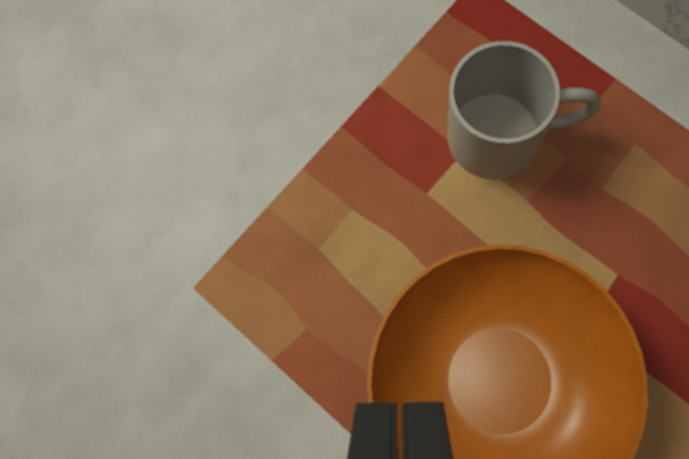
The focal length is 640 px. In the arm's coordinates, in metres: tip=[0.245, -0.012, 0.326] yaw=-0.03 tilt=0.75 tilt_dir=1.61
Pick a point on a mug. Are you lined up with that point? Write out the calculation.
Mug: pixel (507, 108)
Where the gripper would land if lowered vertically: (429, 385)
Gap right in the image ≈ 0.068 m
Gap up in the image ≈ 0.215 m
Image right, in the arm's axes = (cos(yaw), sin(yaw)) = (cos(-0.03), sin(-0.03)) = (1.000, -0.030)
Image up, in the arm's axes = (-sin(yaw), cos(yaw)) = (0.030, 1.000)
Move = gap right × image right + gap up × image up = 0.068 × (1.000, -0.030) + 0.215 × (0.030, 1.000) = (0.074, 0.213) m
New position = tip + move = (0.245, -0.012) + (0.074, 0.213) = (0.319, 0.201) m
Distance to move = √(0.074² + 0.213²) = 0.225 m
Lined up (within 0.02 m)? 0.225 ≥ 0.02, so no
